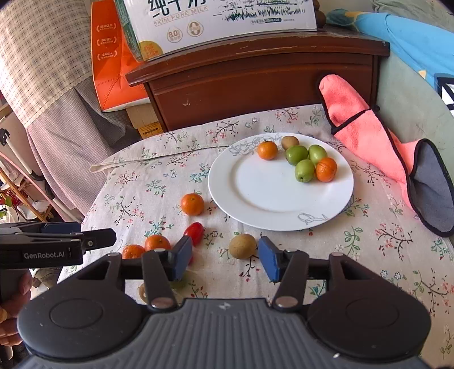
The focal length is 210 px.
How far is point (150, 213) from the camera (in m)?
0.302
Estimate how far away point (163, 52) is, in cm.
33.6
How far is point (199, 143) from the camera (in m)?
0.384
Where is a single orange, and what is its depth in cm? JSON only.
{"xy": [192, 203], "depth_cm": 26.6}
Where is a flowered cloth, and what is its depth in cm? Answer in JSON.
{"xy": [159, 182], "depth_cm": 34.8}
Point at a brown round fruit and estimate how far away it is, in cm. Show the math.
Pixel: (243, 246)
Edges: (243, 233), (243, 259)
Apparent size = 259 - 233 = 26 px
Physical size: about 2.7 cm
Depth = focal length * physical size / apparent size = 210 * 2.7 / 26 = 21.8 cm
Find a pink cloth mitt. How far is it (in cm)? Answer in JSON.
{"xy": [377, 145], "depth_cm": 26.3}
